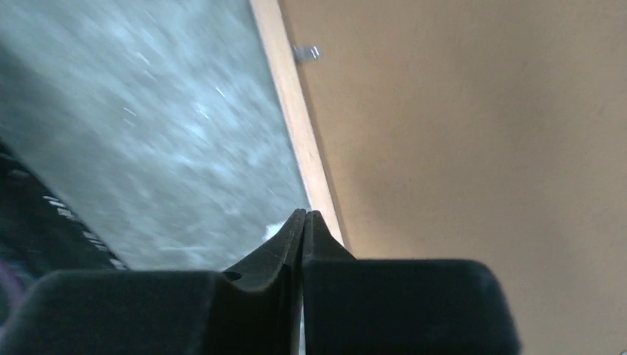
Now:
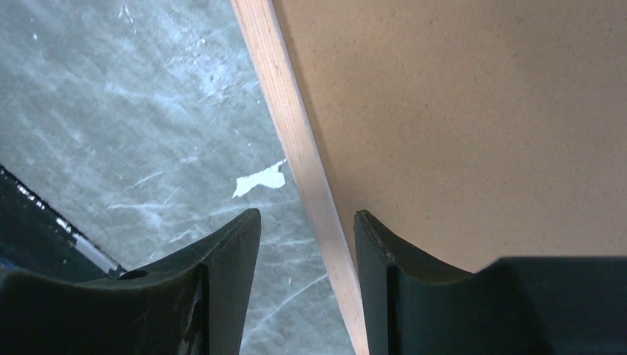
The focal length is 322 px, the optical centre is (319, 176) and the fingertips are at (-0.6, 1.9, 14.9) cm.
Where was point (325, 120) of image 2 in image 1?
[341, 188]
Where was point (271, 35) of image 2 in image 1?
[308, 135]
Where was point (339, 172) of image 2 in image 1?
[349, 225]
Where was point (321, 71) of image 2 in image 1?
[339, 156]
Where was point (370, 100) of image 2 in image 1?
[372, 176]
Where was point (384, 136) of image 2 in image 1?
[381, 200]
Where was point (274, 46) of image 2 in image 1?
[310, 141]
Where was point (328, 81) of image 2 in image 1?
[344, 163]
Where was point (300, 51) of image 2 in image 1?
[325, 143]
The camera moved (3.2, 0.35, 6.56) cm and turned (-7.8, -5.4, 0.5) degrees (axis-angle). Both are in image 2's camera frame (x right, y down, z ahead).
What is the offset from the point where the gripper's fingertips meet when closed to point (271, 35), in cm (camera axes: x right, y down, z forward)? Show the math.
In image 1: (308, 135)
Lens distortion: small
Without the rotation = (308, 135) rotated by (7.8, 5.4, -0.5) degrees = (338, 89)
Parallax in x = 338 - 271 = 67 px
Pixels from centre = 338 - 319 = 19 px
Depth = (focal length * move right - pixels from centre * move ahead) / parallax = (322 * 3.2 - 19 * 6.56) / 67 = (1030.4 - 124.64) / 67 = 905.76 / 67 = 13.5 cm
Right of the camera = (x - centre x) * depth / focal length = (271 - 319) * 13.5 / 322 = -2.0 cm
Down from the camera = (y - centre y) * depth / focal length = (35 - 176) * 13.5 / 322 = -5.9 cm
Offset = (right, down, depth) - fingertips = (-2.0, -5.9, 13.5) - (-0.6, 1.9, 14.9) = (-1.4, -7.8, -1.4) cm
Between the fingers? no
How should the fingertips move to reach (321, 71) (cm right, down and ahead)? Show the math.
In image 1: (339, 156)
Lens distortion: small
Without the rotation = (339, 156) rotated by (7.8, 5.4, -0.5) degrees = (370, 111)
Parallax in x = 370 - 321 = 49 px
Pixels from centre = 370 - 319 = 51 px
Depth = (focal length * move right - pixels from centre * move ahead) / parallax = (322 * 3.2 - 51 * 6.56) / 49 = (1030.4 - 334.56) / 49 = 695.84 / 49 = 14.2 cm
Right of the camera = (x - centre x) * depth / focal length = (321 - 319) * 14.2 / 322 = 0.1 cm
Down from the camera = (y - centre y) * depth / focal length = (71 - 176) * 14.2 / 322 = -4.6 cm
Offset = (right, down, depth) - fingertips = (0.1, -4.6, 14.2) - (-0.6, 1.9, 14.9) = (0.7, -6.5, -0.7) cm
Between the fingers? no
